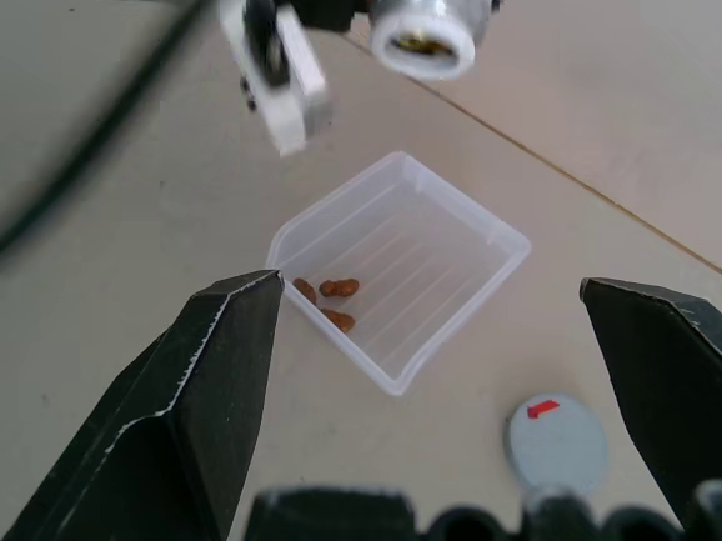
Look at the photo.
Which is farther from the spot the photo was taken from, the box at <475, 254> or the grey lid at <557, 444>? The box
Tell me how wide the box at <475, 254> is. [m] About 0.105 m
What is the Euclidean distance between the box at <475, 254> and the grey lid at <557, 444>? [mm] About 118 mm
